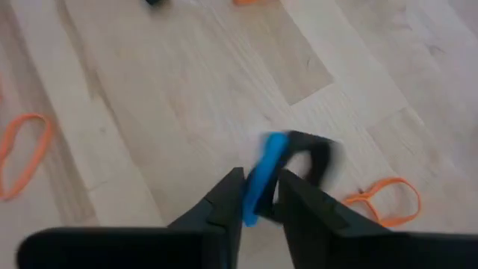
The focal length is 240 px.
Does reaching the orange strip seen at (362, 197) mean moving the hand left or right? right
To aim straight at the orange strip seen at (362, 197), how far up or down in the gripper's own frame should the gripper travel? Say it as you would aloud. six centimetres down
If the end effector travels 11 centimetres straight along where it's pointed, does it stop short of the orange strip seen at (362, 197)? no
